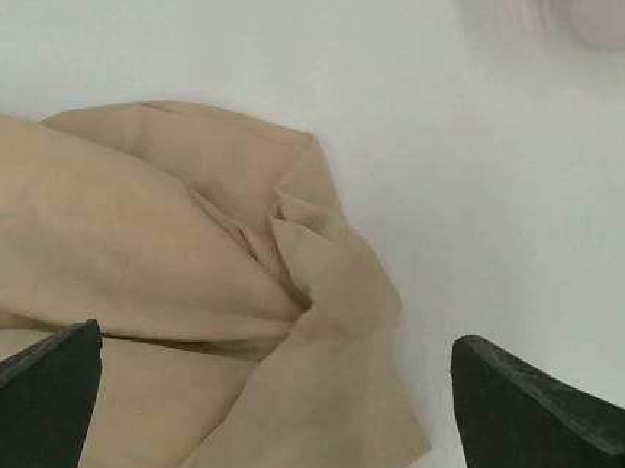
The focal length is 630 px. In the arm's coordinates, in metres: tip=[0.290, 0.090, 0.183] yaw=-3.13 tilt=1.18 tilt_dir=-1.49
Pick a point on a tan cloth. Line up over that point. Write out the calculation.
Tan cloth: pixel (142, 216)
Spot straight below the gripper: (332, 408)
Offset right in the image: about -0.091 m
Offset up in the image: about 0.094 m
Image right, in the arm's axes = (cos(yaw), sin(yaw)) = (cos(-3.13), sin(-3.13)) = (-1.000, -0.012)
Image up, in the arm's axes = (-sin(yaw), cos(yaw)) = (0.012, -1.000)
Move = offset right * image right + offset up * image up = -0.091 * (-1.000, -0.012) + 0.094 * (0.012, -1.000) = (0.092, -0.093) m
New position = tip + move = (0.290, 0.090) + (0.092, -0.093) = (0.382, -0.003) m
Distance to move = sqrt(0.092^2 + (-0.093)^2) = 0.131 m
Lined up to begin with (within 0.02 m)? 0.131 >= 0.02, so no
